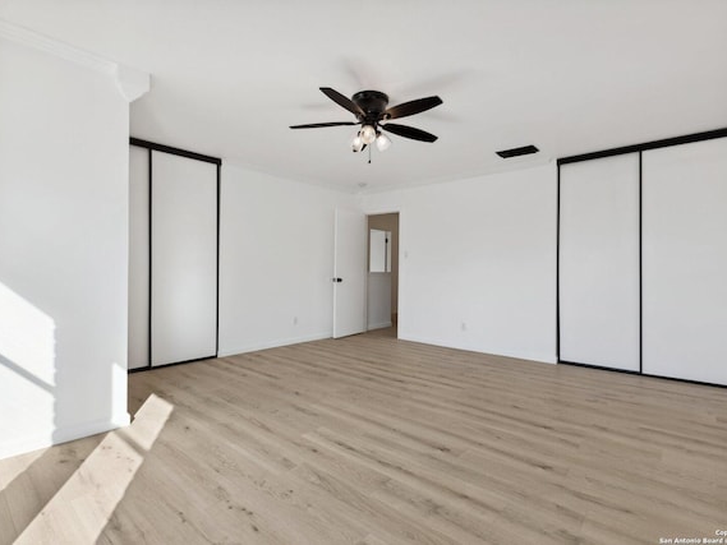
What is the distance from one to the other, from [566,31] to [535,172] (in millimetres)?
3072

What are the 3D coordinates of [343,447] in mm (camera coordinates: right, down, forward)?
(-139, 1181, 2600)

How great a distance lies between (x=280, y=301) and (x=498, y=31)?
14.9 ft

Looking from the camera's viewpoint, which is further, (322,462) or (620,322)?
(620,322)

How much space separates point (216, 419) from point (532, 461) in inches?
90.6

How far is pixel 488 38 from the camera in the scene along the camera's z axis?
95.1 inches

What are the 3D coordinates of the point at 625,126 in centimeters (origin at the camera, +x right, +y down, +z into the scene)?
(264, -147, 392)

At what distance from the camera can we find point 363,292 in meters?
7.20

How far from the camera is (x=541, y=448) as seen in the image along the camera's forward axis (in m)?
2.61

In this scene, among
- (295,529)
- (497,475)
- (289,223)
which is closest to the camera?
(295,529)

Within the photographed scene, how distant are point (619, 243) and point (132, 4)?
5.11 metres

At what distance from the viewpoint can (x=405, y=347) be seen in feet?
19.4

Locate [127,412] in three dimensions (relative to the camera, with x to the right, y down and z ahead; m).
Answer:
(-1.81, 1.08, 2.94)

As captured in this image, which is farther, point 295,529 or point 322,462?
point 322,462

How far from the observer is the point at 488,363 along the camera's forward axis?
16.5 ft

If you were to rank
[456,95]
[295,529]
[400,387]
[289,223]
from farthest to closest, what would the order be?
[289,223], [400,387], [456,95], [295,529]

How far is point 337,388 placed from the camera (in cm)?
387

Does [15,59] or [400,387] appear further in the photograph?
[400,387]

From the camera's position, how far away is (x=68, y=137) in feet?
8.50

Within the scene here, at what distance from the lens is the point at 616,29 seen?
7.65ft

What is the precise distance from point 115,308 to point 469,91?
3.19m

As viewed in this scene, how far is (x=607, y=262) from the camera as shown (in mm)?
4689

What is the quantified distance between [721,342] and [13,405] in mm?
6091
